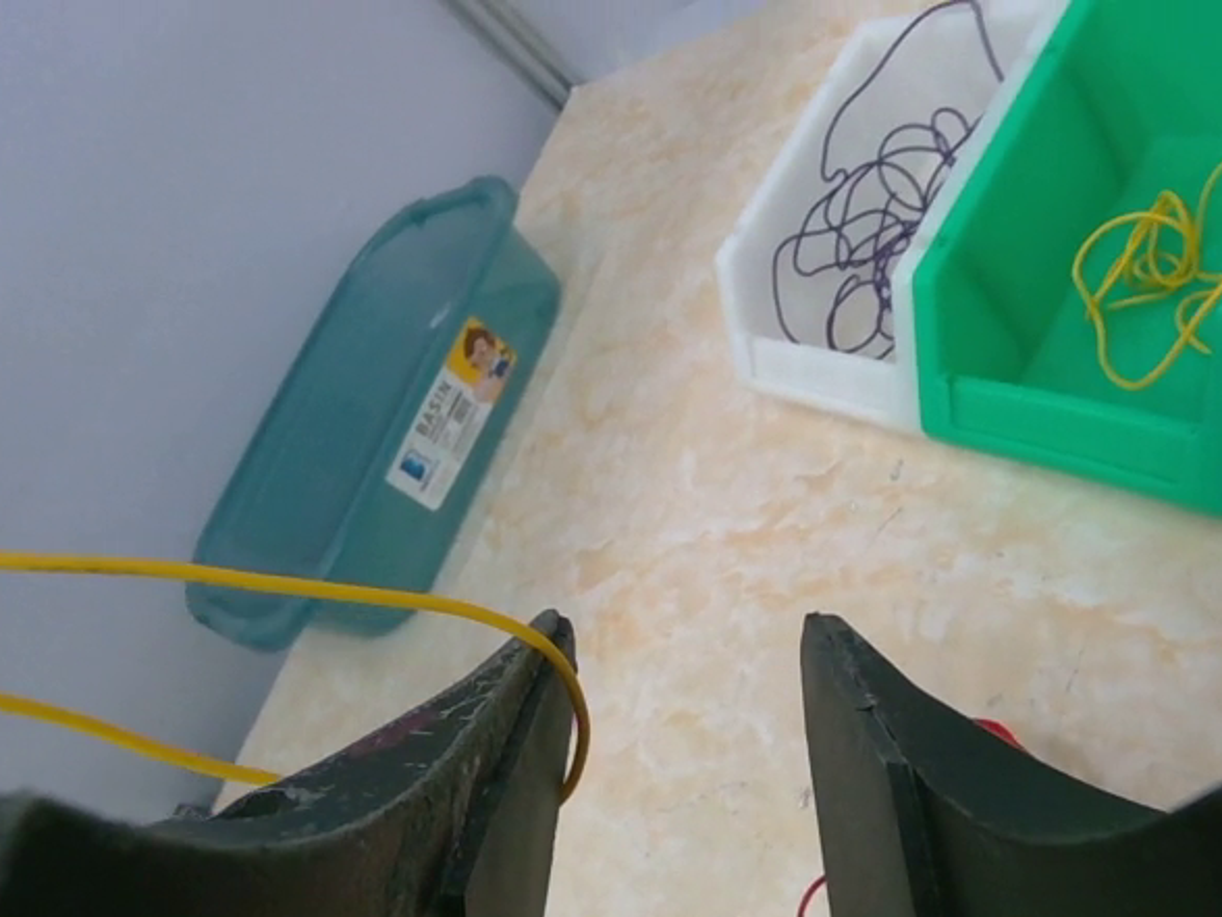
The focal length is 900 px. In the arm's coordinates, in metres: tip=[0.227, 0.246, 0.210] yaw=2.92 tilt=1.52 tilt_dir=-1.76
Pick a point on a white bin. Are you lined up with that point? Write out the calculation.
White bin: pixel (842, 373)
Going straight down, the gripper lands at: (1100, 880)
Error right in the image ≈ -0.041 m
Error up in the image ≈ 0.207 m
Image right, in the arm's axes = (cos(yaw), sin(yaw)) = (cos(2.92), sin(2.92)) = (-0.976, 0.220)
Image up, in the arm's axes = (-sin(yaw), cos(yaw)) = (-0.220, -0.976)
Move = error right × image right + error up × image up = -0.041 × (-0.976, 0.220) + 0.207 × (-0.220, -0.976) = (-0.006, -0.211) m
New position = tip + move = (0.227, 0.246) + (-0.006, -0.211) = (0.221, 0.035) m
Length of the move = √((-0.006)² + (-0.211)²) = 0.211 m
Lined up (within 0.02 m)? 0.211 ≥ 0.02, so no
